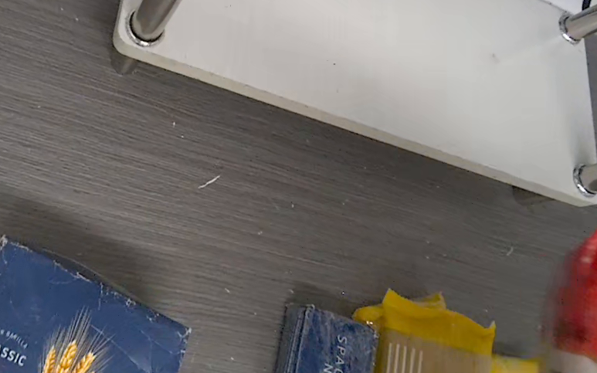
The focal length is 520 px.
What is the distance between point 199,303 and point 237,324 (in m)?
0.04

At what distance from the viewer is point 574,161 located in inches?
24.21

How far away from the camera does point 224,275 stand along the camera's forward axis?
44.2 centimetres

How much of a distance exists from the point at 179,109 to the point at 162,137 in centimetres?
3.1

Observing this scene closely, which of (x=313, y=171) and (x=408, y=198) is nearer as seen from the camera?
(x=313, y=171)

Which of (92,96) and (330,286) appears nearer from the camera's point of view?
(92,96)

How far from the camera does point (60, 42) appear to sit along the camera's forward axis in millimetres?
395

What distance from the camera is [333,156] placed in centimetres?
53.5

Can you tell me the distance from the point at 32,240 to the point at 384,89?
324mm

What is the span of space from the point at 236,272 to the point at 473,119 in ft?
0.86

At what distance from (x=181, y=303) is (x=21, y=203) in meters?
0.15

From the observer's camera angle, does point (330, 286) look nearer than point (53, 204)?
No

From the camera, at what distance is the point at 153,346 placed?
0.33 metres

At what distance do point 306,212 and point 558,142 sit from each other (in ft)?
0.88

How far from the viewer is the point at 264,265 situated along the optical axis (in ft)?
1.53

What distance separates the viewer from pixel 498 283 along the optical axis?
2.024 feet

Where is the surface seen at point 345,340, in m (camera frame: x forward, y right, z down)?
(0.455, 0.030, 0.113)

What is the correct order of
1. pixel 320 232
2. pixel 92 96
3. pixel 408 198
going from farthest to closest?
pixel 408 198
pixel 320 232
pixel 92 96

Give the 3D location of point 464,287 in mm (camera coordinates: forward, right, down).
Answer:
(590, 149, 89)

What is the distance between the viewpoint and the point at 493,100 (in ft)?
1.87

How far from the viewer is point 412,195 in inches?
22.84

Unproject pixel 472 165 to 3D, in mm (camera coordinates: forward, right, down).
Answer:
(542, 146, -21)

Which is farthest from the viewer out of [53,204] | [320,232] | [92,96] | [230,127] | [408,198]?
[408,198]
